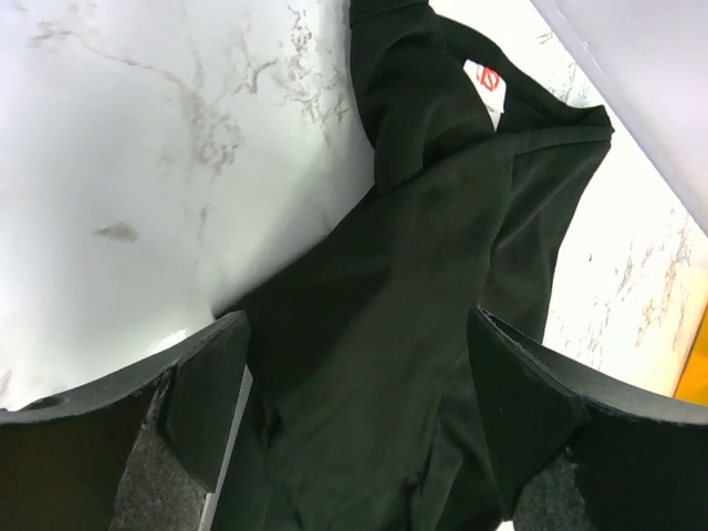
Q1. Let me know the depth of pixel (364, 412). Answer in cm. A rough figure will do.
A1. 19 centimeters or so.

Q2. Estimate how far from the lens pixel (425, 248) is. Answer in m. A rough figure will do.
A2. It's about 0.19 meters away.

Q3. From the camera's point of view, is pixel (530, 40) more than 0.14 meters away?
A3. Yes.

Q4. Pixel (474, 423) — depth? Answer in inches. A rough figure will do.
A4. Pixel (474, 423) sits about 10 inches away.

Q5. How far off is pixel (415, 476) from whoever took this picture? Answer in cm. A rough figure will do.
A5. That's 23 centimeters.

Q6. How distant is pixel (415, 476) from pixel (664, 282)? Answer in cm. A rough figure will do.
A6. About 34 centimeters, straight-line.

